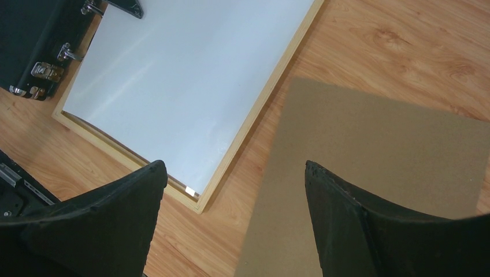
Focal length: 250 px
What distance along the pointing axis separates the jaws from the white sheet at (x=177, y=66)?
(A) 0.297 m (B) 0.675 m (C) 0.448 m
(A) 0.297 m
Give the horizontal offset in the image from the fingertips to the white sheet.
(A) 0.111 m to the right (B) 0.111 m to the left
(B) 0.111 m to the left
